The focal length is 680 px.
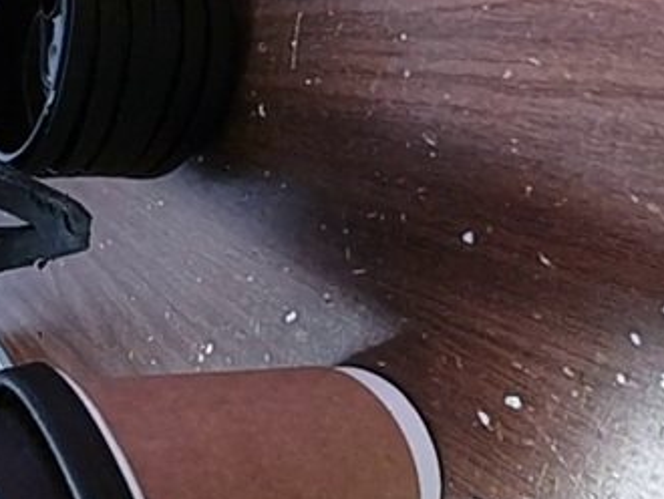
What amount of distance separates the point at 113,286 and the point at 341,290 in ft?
0.50

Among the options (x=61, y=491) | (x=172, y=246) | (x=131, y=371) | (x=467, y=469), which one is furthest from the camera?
(x=131, y=371)

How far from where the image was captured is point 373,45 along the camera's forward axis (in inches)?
7.41

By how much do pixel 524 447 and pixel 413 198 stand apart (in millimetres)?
70

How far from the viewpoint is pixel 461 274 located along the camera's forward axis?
170 millimetres

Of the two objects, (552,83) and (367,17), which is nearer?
(552,83)

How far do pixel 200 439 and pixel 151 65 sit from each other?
11.8cm

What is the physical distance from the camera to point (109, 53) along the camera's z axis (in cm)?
18.6

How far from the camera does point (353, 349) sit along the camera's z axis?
198mm

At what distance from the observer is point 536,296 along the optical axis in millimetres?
154

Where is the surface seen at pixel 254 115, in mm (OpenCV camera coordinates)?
(-26, -45, 228)

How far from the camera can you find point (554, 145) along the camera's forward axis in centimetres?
14.9

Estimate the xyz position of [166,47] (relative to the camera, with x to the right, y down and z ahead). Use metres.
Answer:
(-0.051, -0.062, 0.200)

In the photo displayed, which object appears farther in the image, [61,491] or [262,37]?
[262,37]

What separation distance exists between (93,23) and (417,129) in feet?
0.32

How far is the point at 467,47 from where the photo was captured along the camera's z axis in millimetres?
164

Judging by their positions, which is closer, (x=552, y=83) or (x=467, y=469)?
(x=552, y=83)

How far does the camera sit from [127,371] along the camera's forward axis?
0.30 m

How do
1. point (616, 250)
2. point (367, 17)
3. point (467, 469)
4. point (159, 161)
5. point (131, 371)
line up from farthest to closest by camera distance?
point (131, 371)
point (159, 161)
point (367, 17)
point (467, 469)
point (616, 250)

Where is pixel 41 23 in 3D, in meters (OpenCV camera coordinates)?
(-0.106, -0.082, 0.225)

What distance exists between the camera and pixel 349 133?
196 mm

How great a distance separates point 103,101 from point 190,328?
0.10m

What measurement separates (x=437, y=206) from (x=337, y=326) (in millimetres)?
51
